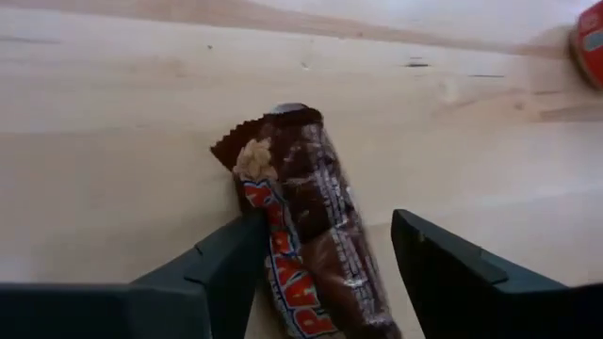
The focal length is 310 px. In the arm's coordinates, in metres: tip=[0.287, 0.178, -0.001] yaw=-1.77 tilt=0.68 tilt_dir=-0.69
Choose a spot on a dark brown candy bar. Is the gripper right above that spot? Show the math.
Dark brown candy bar: pixel (316, 202)
Where the gripper would land: (331, 225)
Gap right in the image ≈ -0.012 m
Gap up in the image ≈ 0.006 m
Image right, in the arm's axes = (cos(yaw), sin(yaw)) = (cos(-1.77), sin(-1.77)) = (-0.198, -0.980)
Image up, in the arm's axes = (-sin(yaw), cos(yaw)) = (0.980, -0.198)
Move = gap right · image right + gap up · image up = -0.012 · (-0.198, -0.980) + 0.006 · (0.980, -0.198) = (0.008, 0.011) m
Goal = tip + move = (0.287, 0.178) + (0.008, 0.011) = (0.295, 0.189) m
Distance to move = √(0.008² + 0.011²) = 0.014 m
Lined up (within 0.02 m)? 0.014 < 0.02, so yes
